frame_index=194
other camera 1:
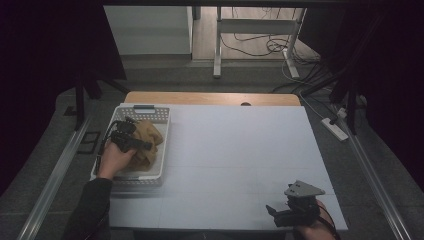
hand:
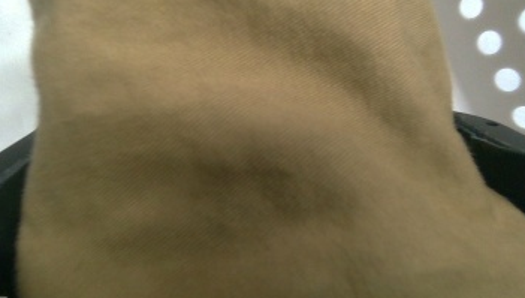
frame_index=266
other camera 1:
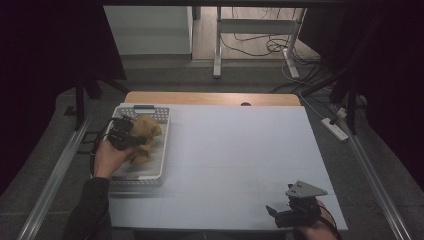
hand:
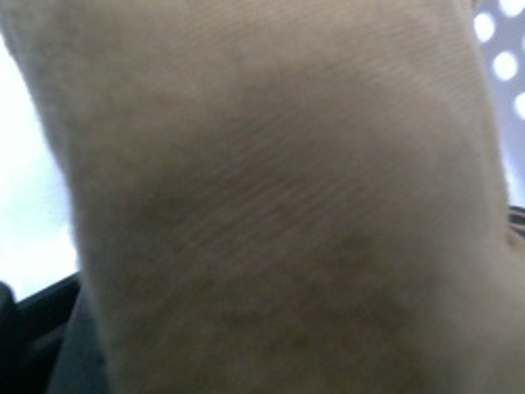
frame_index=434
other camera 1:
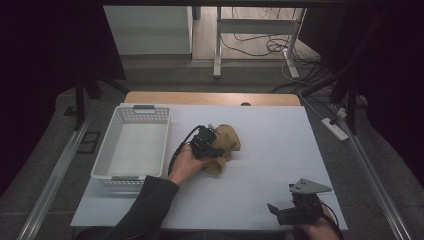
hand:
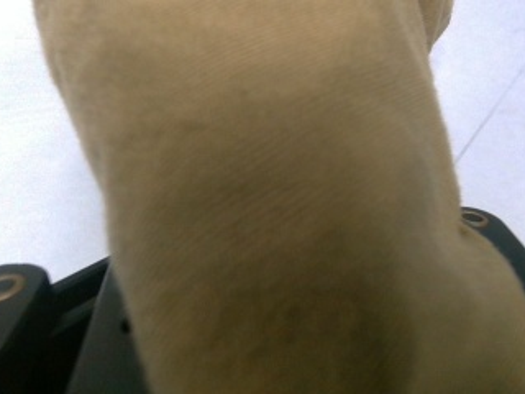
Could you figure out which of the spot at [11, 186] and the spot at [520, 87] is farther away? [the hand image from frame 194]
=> The spot at [520, 87].
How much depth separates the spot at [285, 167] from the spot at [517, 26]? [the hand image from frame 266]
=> 3.4 inches.
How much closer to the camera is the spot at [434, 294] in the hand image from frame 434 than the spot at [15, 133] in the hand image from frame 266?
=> 4.1 inches.
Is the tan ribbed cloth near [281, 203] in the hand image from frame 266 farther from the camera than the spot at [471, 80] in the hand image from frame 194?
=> No.
